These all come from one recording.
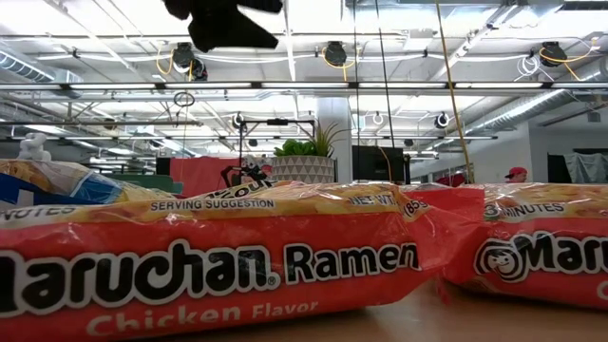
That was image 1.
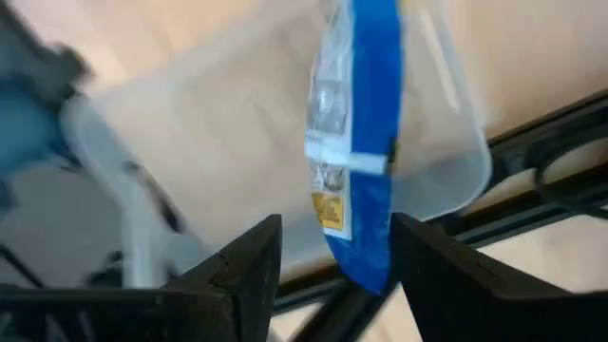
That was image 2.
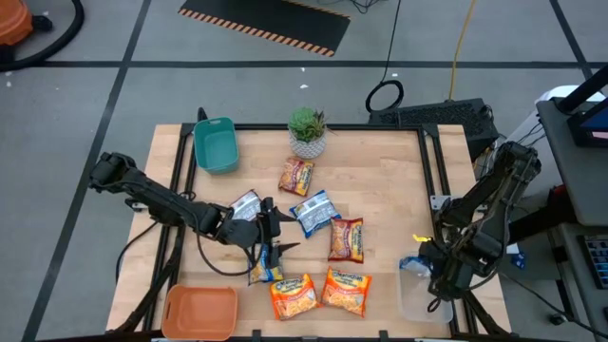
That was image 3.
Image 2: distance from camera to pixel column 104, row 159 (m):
0.26
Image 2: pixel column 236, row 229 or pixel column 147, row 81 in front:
pixel column 147, row 81
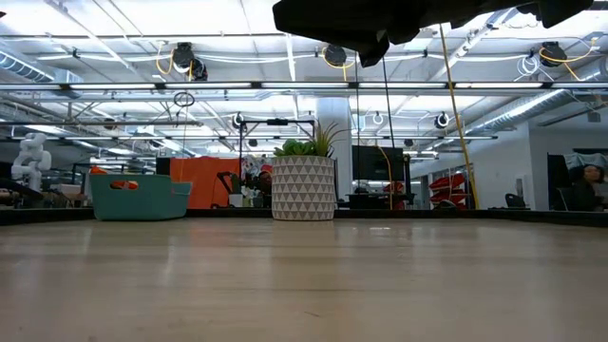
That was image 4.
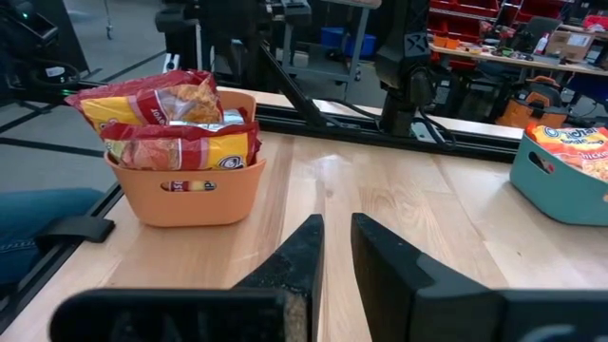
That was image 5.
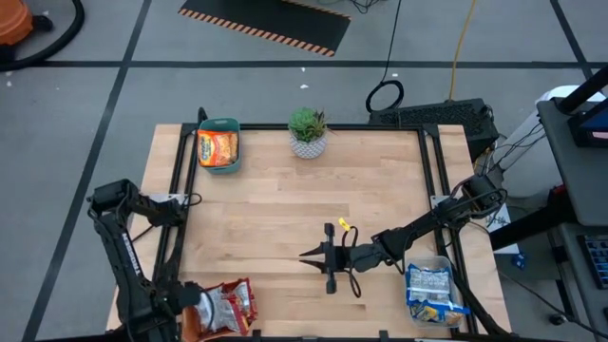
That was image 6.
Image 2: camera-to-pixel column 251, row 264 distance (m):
0.07
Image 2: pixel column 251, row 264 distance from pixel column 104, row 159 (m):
0.25
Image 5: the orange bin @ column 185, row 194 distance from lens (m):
0.27
